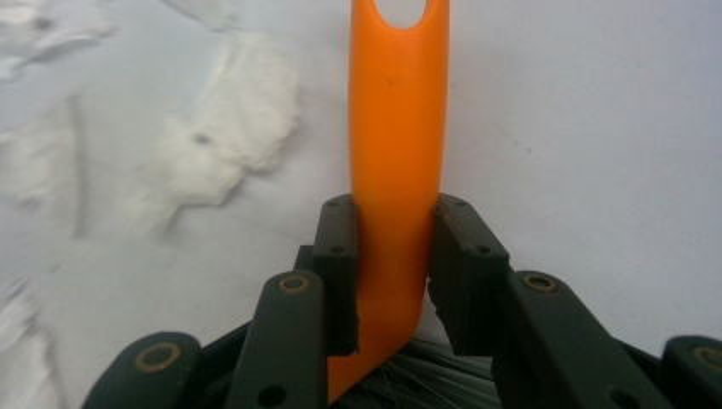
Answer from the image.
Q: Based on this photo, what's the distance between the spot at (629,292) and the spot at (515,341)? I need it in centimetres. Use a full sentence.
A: A string stretched from the spot at (629,292) to the spot at (515,341) would measure 8.1 cm.
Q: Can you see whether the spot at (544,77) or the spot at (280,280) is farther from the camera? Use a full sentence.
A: Between the spot at (544,77) and the spot at (280,280), the more distant from the lens is the spot at (544,77).
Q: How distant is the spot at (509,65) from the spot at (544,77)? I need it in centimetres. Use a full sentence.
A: The vector from the spot at (544,77) to the spot at (509,65) has a length of 1.3 cm.
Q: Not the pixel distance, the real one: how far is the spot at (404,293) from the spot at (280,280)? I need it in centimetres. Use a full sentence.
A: A string stretched from the spot at (404,293) to the spot at (280,280) would measure 3.8 cm.
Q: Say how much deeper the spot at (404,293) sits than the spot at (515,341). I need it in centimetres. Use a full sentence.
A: The spot at (404,293) is more remote from the camera than the spot at (515,341) by 2.8 cm.
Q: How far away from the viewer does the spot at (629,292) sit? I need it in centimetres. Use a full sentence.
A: The z-distance from the camera to the spot at (629,292) is 12.2 cm.
